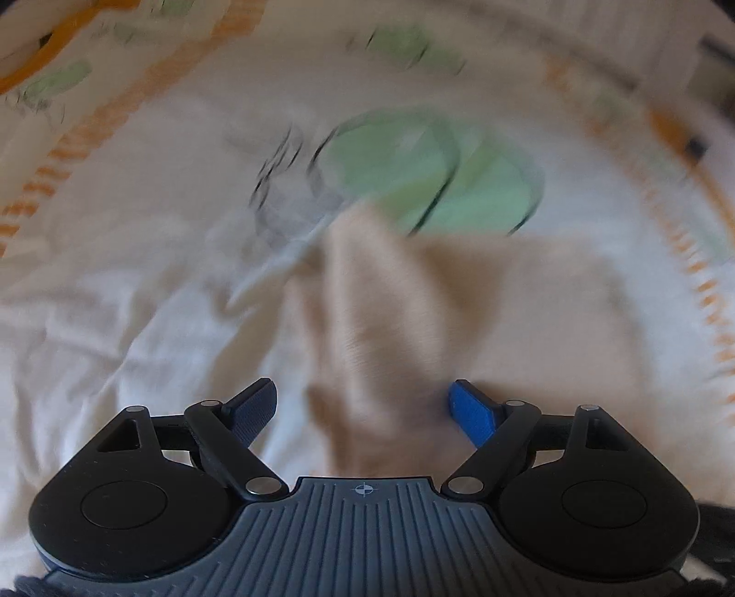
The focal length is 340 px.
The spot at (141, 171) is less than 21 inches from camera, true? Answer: Yes
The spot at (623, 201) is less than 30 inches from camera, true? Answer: Yes
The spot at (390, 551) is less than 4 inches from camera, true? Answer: Yes
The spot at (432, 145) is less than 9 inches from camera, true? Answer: No
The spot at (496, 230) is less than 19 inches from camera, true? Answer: Yes
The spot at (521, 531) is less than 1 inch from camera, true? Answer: No
